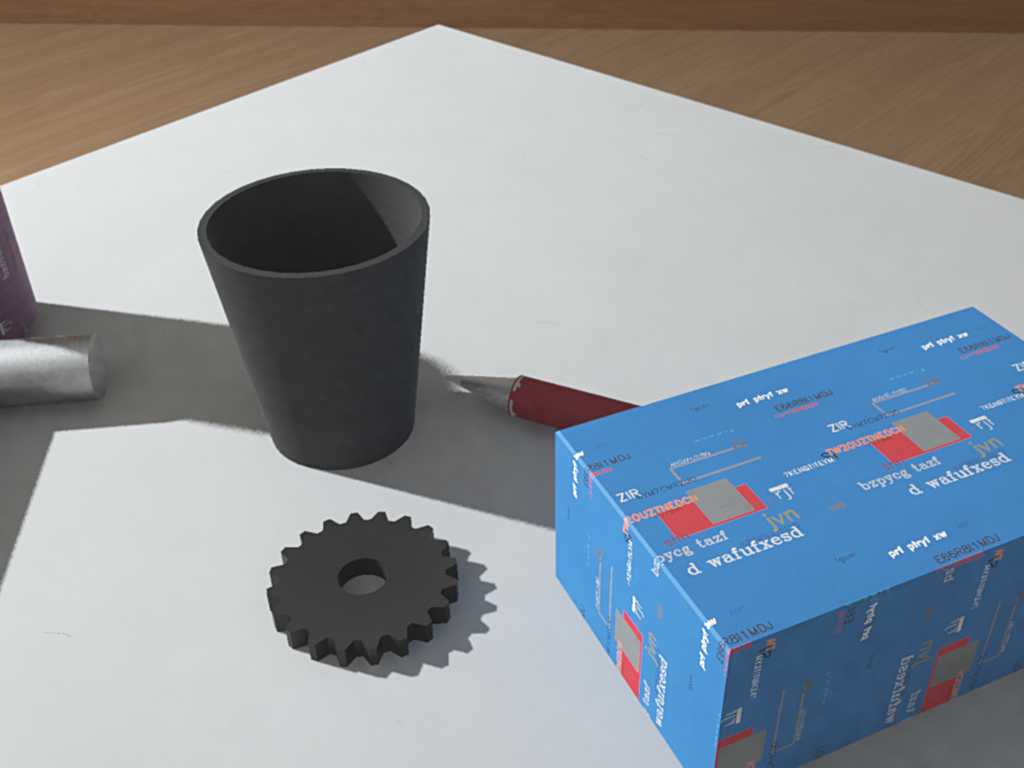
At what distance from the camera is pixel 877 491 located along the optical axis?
1.027ft

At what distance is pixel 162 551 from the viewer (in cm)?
38.9

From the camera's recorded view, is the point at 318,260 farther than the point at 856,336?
No

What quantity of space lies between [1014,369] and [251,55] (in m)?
2.961

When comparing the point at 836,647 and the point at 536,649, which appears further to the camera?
the point at 536,649

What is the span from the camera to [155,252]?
1.828 feet

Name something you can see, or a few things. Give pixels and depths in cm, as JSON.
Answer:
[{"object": "cup", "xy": [325, 324], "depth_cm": 37.3}]

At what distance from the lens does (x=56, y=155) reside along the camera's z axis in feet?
8.414

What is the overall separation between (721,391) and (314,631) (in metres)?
0.145

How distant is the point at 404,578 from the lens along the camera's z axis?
1.198ft

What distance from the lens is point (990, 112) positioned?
264.2 cm

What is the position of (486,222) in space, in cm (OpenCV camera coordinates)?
(-1.3, -8.2, 57.4)

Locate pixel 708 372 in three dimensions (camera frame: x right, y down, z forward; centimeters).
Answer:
(8.0, -0.5, 46.6)

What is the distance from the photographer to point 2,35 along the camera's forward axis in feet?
10.591

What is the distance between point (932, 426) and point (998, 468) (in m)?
0.023

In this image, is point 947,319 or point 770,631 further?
point 947,319

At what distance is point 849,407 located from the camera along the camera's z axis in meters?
0.344

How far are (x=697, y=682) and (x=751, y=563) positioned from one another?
0.109ft
